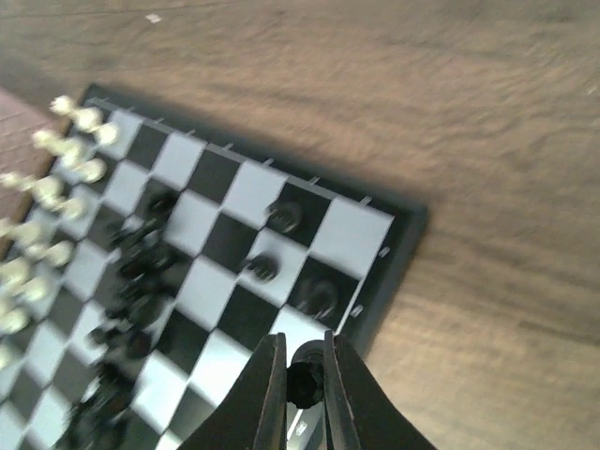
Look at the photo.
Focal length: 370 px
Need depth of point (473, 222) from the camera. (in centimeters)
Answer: Approximately 18.3 cm.
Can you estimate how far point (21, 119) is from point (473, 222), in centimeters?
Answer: Straight line: 34.5 cm.
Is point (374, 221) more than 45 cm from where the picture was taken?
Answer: No.
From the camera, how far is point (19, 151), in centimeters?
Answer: Looks like 30.3 cm.
